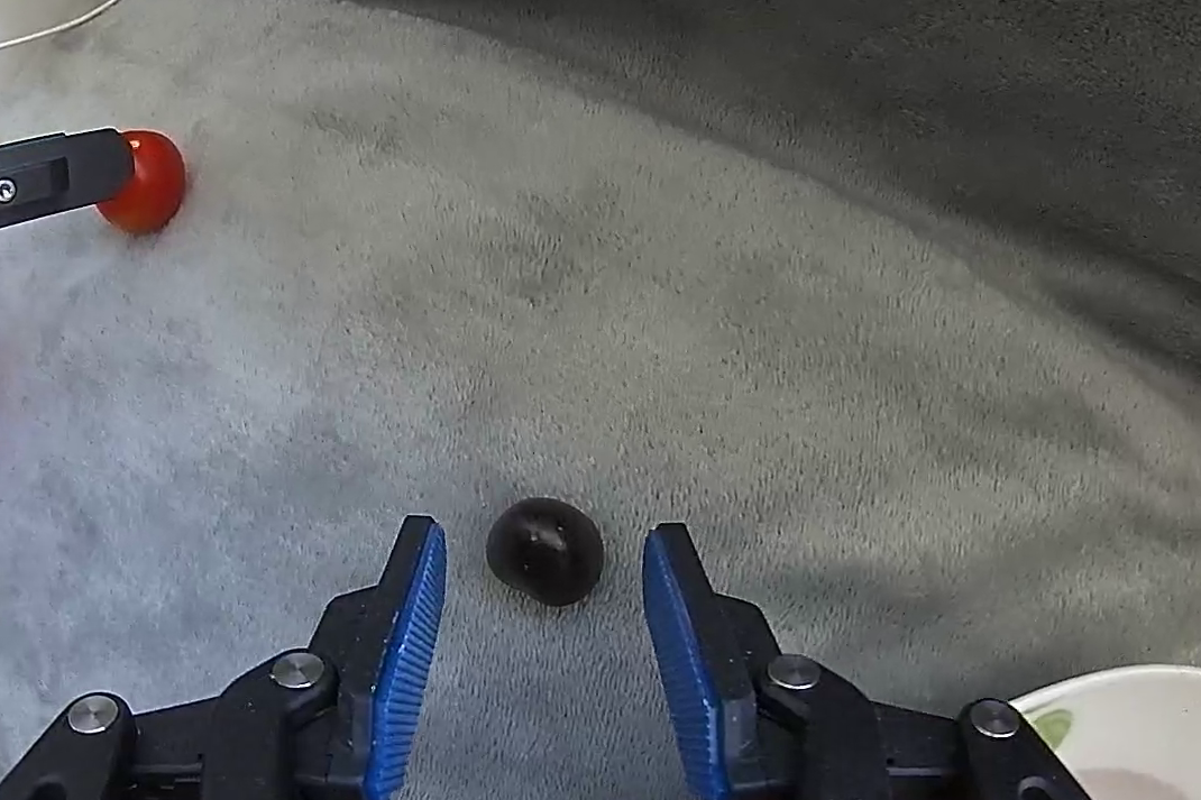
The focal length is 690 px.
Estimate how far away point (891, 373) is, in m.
0.14
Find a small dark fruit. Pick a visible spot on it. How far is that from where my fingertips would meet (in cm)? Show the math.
Where the fingertips would meet: pixel (543, 555), depth: about 12.9 cm
Small dark fruit: pixel (544, 550), depth: about 12.6 cm
Forward = object depth - fingertip depth = 12.6 - 12.9 = -0.3 cm
Right of the fingertips: about 0.0 cm
Down from the fingertips: about -0.2 cm
Distance = sqrt(forward^2 + right^2 + down^2) = sqrt((-0.3)^2 + 0.0^2 + (-0.2)^2) = 0.4 cm
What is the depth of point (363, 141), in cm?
17.7
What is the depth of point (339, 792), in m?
0.06
